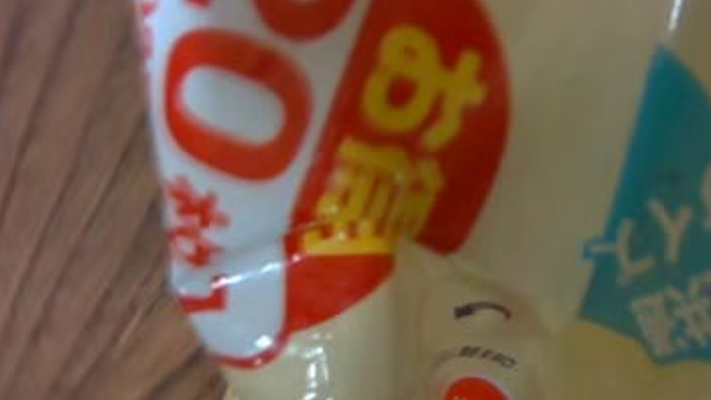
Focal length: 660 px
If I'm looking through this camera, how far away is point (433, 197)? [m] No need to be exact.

0.10 metres

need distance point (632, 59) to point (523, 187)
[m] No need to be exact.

0.02 metres

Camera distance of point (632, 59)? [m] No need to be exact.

0.09 metres

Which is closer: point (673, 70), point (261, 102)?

point (673, 70)

